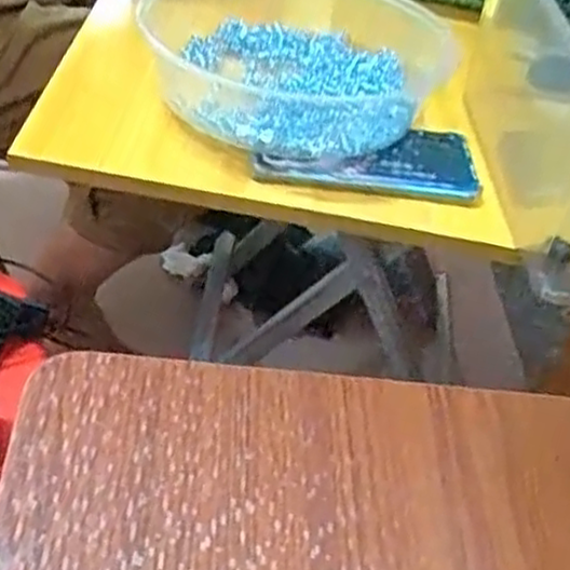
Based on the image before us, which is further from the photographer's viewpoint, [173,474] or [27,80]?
[27,80]

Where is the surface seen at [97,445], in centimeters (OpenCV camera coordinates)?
(-8.4, 7.2, 34.9)

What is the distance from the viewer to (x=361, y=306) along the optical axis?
880 millimetres

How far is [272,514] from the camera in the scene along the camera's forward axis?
341 millimetres

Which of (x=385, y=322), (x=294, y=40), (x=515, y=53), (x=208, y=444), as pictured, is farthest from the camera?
(x=385, y=322)

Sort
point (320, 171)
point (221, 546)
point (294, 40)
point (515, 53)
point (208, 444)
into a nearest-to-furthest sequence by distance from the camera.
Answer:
point (221, 546) → point (208, 444) → point (320, 171) → point (294, 40) → point (515, 53)

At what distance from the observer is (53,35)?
0.742m

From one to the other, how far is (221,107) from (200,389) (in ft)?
0.931

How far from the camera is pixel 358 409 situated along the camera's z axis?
1.242 ft

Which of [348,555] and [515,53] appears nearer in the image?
[348,555]

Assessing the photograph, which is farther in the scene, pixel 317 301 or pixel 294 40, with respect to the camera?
pixel 317 301

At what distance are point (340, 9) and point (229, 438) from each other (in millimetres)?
489

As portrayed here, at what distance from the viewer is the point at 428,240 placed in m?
0.568

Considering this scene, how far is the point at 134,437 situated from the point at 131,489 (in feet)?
0.086

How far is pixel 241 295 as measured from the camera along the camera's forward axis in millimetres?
1149

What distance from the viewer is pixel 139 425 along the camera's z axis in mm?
360

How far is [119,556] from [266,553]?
6.0cm

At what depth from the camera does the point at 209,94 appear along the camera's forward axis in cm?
59.5

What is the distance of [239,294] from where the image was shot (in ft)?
3.778

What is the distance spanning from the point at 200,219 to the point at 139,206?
28.7cm

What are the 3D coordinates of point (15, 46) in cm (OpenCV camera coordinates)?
(-25.2, -22.3, 72.7)

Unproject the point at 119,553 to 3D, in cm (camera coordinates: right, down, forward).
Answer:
(-6.7, 10.9, 31.6)

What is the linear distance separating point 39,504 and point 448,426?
18.9 centimetres
